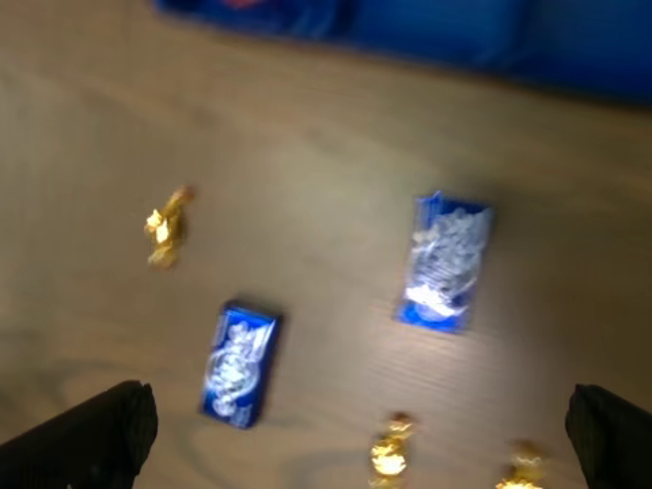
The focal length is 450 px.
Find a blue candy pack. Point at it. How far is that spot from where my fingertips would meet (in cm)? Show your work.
Where the fingertips would meet: pixel (367, 385), depth ≈ 9.9 cm
Blue candy pack: pixel (454, 222), depth ≈ 25.1 cm
Ahead = object depth − fingertip depth = 25.1 − 9.9 = 15.2 cm
Right of the fingertips ≈ 5.0 cm
Down from the fingertips ≈ -4.6 cm
Distance = √(ahead² + right² + down²) = √(15.2² + 5.0² + (-4.6)²) = 16.6 cm
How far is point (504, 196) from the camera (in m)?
0.268
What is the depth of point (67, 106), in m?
0.326
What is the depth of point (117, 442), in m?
0.083
